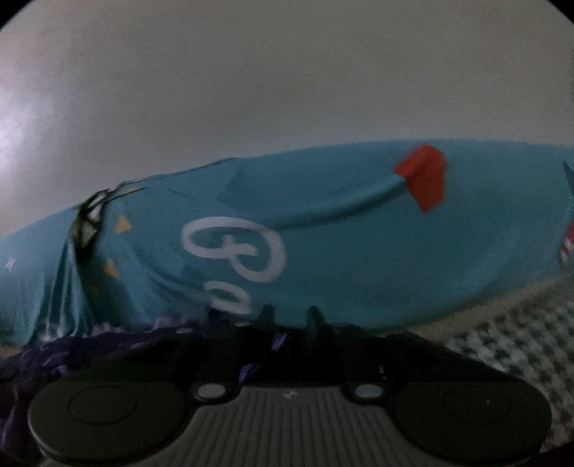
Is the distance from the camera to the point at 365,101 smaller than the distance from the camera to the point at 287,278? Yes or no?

No

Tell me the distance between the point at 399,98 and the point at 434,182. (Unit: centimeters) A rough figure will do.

Roughly 13 centimetres

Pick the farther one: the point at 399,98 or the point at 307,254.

The point at 399,98

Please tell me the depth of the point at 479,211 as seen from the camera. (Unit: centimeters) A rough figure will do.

Roughly 21 centimetres

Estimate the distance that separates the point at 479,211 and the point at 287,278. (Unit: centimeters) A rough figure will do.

Roughly 20 centimetres

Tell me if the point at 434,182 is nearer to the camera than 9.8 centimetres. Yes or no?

No

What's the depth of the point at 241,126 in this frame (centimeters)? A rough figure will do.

Roughly 27 centimetres

